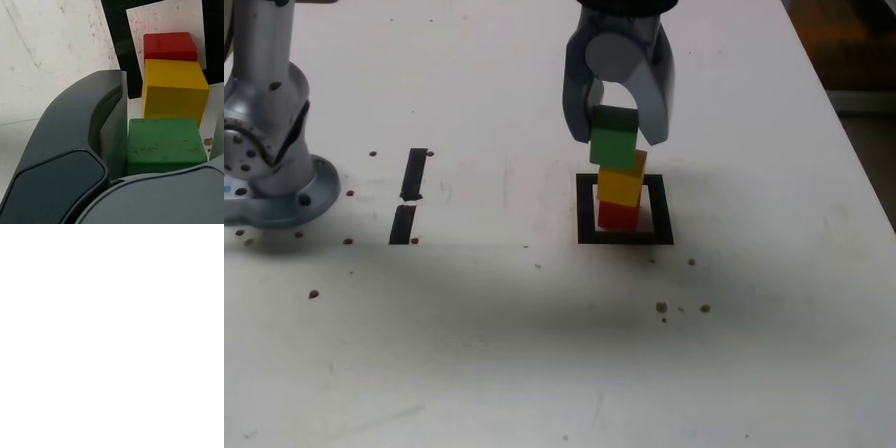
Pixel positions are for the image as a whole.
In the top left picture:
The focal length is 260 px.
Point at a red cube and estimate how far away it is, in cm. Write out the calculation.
Pixel: (171, 47)
Edge pixels: (143, 46), (196, 46)
Size in pixels = 196 − 143 = 53 px
Real size ≈ 4.1 cm
Depth = focal length × real size ÷ size in pixels = 260 × 4.1 ÷ 53 = 20.1 cm
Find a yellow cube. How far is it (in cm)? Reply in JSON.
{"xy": [174, 91], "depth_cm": 16.5}
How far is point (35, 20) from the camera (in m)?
0.22
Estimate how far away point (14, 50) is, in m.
0.24
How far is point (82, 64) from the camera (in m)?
0.25
